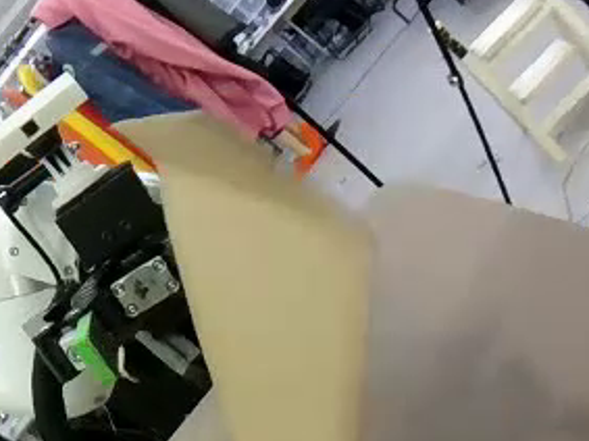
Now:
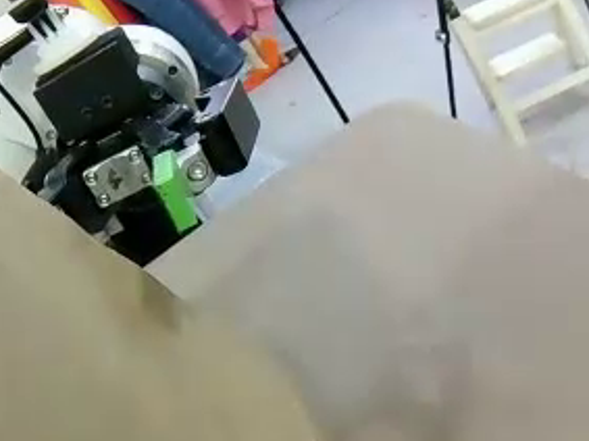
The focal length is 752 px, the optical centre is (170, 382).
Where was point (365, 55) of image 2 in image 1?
[398, 113]
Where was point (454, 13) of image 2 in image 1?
[462, 51]
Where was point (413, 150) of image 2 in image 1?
[407, 232]
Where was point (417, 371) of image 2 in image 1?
out of view
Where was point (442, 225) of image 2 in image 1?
[437, 306]
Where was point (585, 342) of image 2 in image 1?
[567, 399]
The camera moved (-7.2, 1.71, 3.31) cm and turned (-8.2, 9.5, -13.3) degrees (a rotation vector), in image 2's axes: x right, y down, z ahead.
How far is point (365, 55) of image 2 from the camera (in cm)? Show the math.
Match in image 1: (398, 113)
Lens distortion: too large to triangulate
Depth by eye ≈ 375.2 cm
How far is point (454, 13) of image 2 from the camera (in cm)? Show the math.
Match in image 1: (462, 51)
Lens distortion: too large to triangulate
Depth by eye ≈ 208.7 cm
